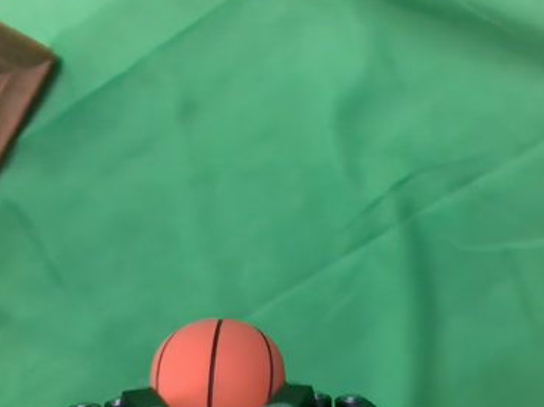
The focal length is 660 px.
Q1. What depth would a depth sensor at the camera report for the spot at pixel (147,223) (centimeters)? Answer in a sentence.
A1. The spot at pixel (147,223) is at a depth of 43.6 cm.

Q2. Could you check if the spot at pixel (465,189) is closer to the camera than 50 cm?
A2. yep

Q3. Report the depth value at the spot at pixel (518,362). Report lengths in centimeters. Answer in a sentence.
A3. The spot at pixel (518,362) has a depth from the camera of 41.2 cm.

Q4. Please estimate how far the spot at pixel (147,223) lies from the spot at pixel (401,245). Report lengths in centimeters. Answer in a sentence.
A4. The distance of the spot at pixel (147,223) from the spot at pixel (401,245) is about 16.4 cm.

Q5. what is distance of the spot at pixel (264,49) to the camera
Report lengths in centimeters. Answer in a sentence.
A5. The spot at pixel (264,49) sits 42.4 cm from the camera.

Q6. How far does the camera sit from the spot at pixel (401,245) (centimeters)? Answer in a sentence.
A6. The depth of the spot at pixel (401,245) is 41.7 cm.

